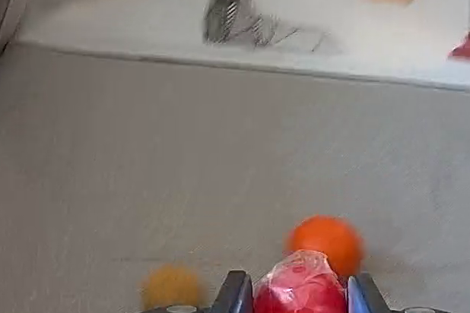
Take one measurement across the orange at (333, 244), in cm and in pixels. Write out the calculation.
Physical size ≈ 3.7 cm
Endpoints: (295, 228), (362, 257)
Size in the image = √((362 - 295)² + (257 - 228)²) = 73 px
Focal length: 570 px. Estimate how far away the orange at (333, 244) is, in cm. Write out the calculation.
Distance from the camera = focal length × physical size / size in the image = 570 × 3.7 / 73 = 28.9 cm
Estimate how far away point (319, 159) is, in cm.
37.2
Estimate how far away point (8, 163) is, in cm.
29.6
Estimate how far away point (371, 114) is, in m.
0.43
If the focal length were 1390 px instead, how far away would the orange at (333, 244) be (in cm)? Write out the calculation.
Distance from the camera = focal length × physical size / size in the image = 1390 × 3.7 / 73 = 70.5 cm
